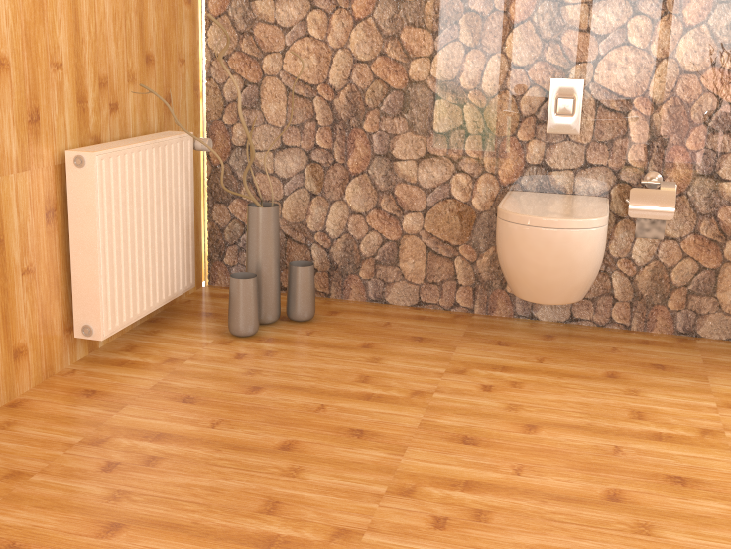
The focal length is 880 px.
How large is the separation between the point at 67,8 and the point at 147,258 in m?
0.86

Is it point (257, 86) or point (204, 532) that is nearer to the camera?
point (204, 532)

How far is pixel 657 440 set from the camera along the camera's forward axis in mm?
2453

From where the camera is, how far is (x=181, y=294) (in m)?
3.30

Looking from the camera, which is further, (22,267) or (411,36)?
(411,36)

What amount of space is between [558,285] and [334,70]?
47.7 inches

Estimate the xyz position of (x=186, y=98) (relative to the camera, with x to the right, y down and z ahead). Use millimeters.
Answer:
(-709, -697, 3462)

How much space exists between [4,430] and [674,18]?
2.53 m

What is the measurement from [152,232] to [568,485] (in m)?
1.64

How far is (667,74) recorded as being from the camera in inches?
122

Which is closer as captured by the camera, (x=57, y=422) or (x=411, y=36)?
(x=57, y=422)

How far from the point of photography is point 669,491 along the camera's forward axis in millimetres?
2172

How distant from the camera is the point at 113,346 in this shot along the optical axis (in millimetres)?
3024

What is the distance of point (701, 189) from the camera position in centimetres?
317

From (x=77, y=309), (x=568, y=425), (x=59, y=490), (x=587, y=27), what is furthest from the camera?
(x=587, y=27)

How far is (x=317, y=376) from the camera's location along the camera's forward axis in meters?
2.82

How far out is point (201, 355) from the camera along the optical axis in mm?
2967

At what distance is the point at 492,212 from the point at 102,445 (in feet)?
5.70

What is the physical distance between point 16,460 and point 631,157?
228 centimetres

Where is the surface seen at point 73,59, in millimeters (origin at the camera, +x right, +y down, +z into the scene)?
(-902, -666, 2690)

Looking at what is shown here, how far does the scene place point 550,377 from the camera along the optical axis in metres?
2.88

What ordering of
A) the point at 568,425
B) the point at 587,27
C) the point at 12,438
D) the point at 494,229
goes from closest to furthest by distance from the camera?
the point at 12,438
the point at 568,425
the point at 587,27
the point at 494,229

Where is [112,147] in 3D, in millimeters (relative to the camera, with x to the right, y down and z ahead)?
(-799, -401, 2756)
